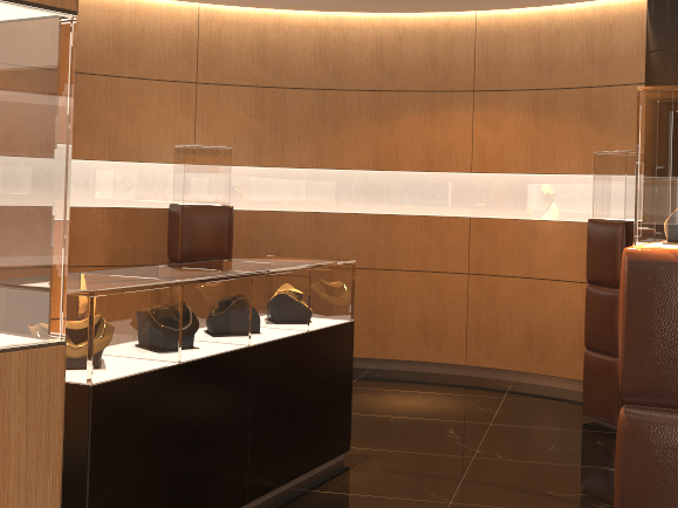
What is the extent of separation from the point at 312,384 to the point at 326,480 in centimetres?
56

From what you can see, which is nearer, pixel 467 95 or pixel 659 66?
pixel 659 66

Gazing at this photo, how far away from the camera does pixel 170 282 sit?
4.66 metres

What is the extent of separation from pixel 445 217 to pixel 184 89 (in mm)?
2646

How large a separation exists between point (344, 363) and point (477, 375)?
3366mm

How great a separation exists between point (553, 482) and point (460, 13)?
4819 millimetres

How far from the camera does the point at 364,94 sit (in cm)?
963

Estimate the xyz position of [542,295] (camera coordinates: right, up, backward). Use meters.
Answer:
(1.78, -0.36, -9.03)

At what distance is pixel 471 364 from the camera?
31.0 ft

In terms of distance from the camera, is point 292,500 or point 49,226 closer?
point 49,226

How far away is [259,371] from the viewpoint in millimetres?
5421

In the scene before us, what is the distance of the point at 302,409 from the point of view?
232 inches

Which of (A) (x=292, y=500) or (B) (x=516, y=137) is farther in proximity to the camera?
(B) (x=516, y=137)

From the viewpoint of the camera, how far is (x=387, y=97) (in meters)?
9.59

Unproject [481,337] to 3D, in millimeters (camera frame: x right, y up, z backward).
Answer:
(1290, -752, -9382)

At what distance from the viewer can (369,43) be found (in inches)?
378

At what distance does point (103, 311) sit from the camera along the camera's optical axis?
4255 mm

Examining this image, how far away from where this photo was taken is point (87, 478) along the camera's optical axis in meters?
4.24

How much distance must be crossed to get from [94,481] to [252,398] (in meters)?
1.24

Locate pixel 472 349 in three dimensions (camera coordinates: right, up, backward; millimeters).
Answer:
(1211, -861, -9431)

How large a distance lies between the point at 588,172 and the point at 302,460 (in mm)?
4039

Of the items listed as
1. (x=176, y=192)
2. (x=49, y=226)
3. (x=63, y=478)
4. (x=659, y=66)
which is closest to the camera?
(x=49, y=226)

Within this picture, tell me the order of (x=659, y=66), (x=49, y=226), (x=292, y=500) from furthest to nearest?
(x=659, y=66) > (x=292, y=500) > (x=49, y=226)
